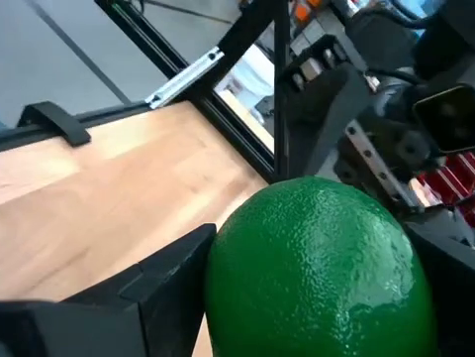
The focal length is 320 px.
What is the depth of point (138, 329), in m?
0.058
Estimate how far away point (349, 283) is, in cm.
7.0
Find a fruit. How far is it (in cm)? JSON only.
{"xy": [317, 287], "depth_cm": 6.9}
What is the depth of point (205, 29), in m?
3.195
